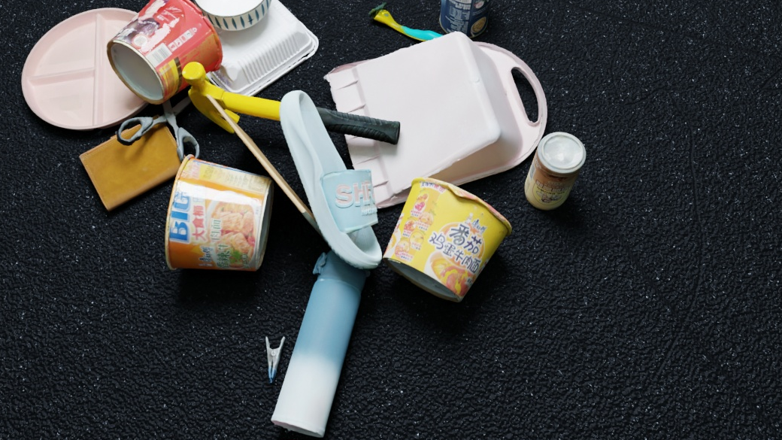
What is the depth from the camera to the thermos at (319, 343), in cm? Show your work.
Edge pixels: (343, 261), (295, 432)
Physical size across the view: about 21.6 cm
Apparent size = sqrt((343 - 295)^2 + (432 - 261)^2) = 178 px
Focal length: about 690 px
Depth = focal length * physical size / apparent size = 690 * 21.6 / 178 = 83.7 cm
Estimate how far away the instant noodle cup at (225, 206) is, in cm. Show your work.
Edge pixels: (191, 155), (191, 268)
Physical size across the view: about 14.5 cm
Apparent size = 268 - 155 = 113 px
Depth = focal length * physical size / apparent size = 690 * 14.5 / 113 = 88.5 cm
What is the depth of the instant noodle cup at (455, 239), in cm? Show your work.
Edge pixels: (413, 179), (505, 238)
Physical size across the view: about 13.5 cm
Apparent size = sqrt((505 - 413)^2 + (238 - 179)^2) = 109 px
Depth = focal length * physical size / apparent size = 690 * 13.5 / 109 = 85.5 cm
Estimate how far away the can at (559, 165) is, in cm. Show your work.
Edge pixels: (570, 134), (535, 207)
Physical size across the view: about 10.5 cm
Apparent size = sqrt((570 - 535)^2 + (207 - 134)^2) = 81 px
Depth = focal length * physical size / apparent size = 690 * 10.5 / 81 = 89.4 cm
